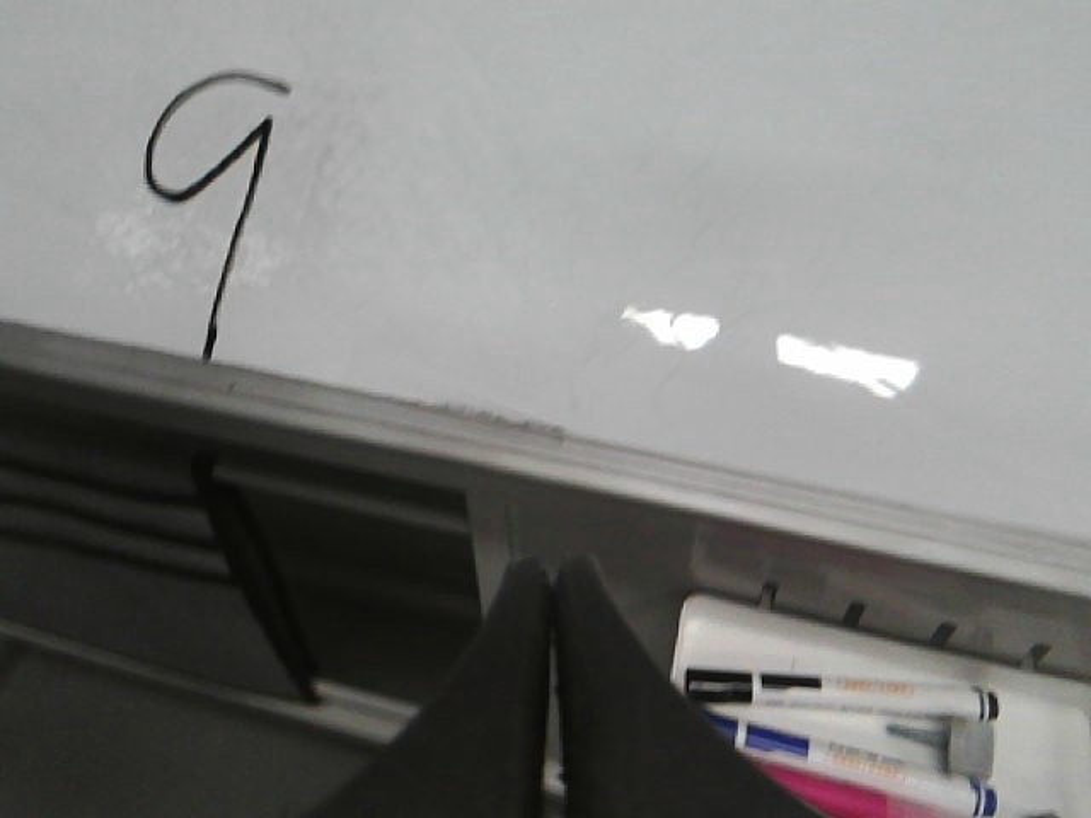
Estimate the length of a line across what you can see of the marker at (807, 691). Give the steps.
True size ≈ 14.5 cm
Endpoints: (685, 684), (998, 704)
Size in the image = √((998 - 685)² + (704 - 684)²) = 314 px
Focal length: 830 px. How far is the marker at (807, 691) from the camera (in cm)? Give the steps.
Distance from the camera = focal length · true size / size in the image = 830 · 14.5 / 314 = 38.3 cm
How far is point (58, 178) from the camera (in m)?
0.34
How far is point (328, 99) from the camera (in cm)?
31.1
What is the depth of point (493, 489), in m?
0.33
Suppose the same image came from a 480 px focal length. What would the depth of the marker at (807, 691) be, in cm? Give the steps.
Distance from the camera = focal length · true size / size in the image = 480 · 14.5 / 314 = 22.2 cm
